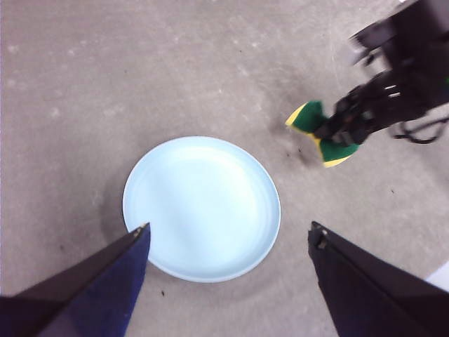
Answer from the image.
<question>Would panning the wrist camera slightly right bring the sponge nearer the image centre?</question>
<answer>yes</answer>
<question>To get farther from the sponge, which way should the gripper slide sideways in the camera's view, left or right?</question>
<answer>left</answer>
